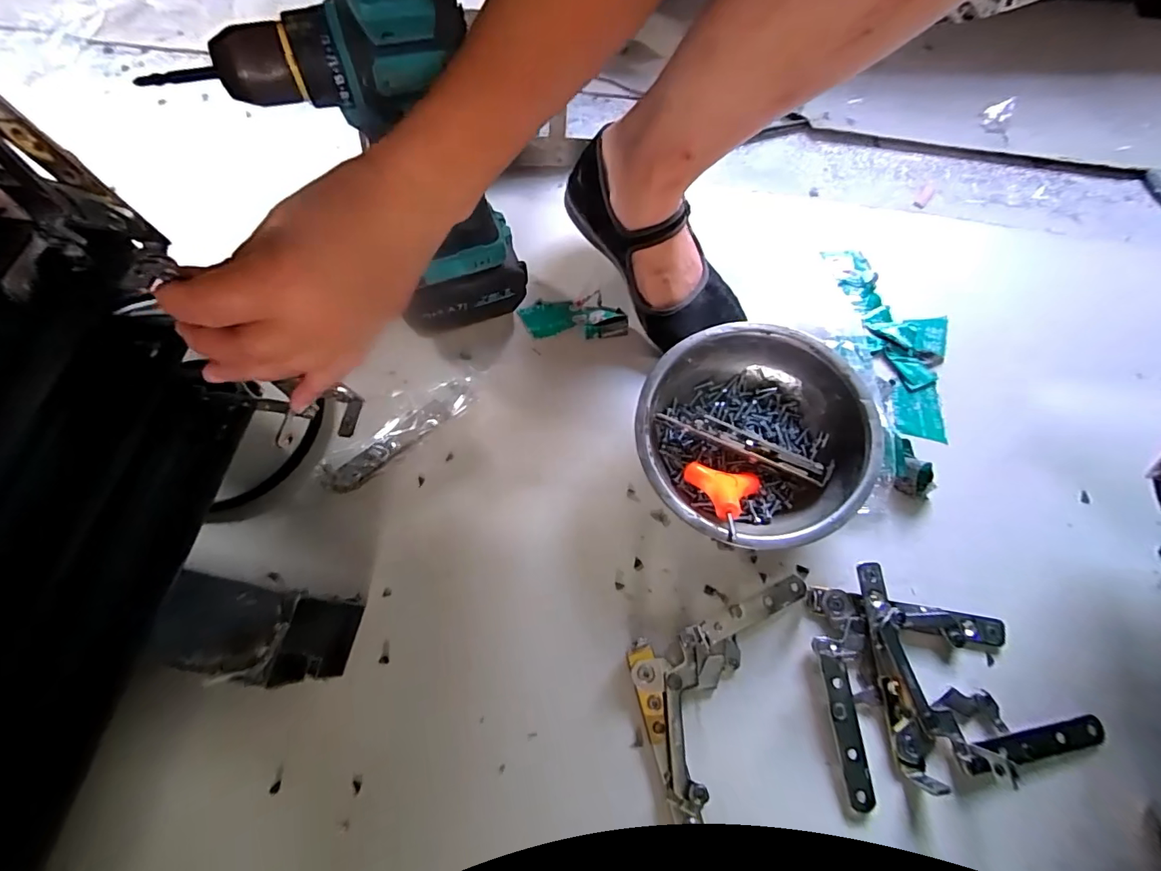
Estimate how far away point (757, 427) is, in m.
0.376
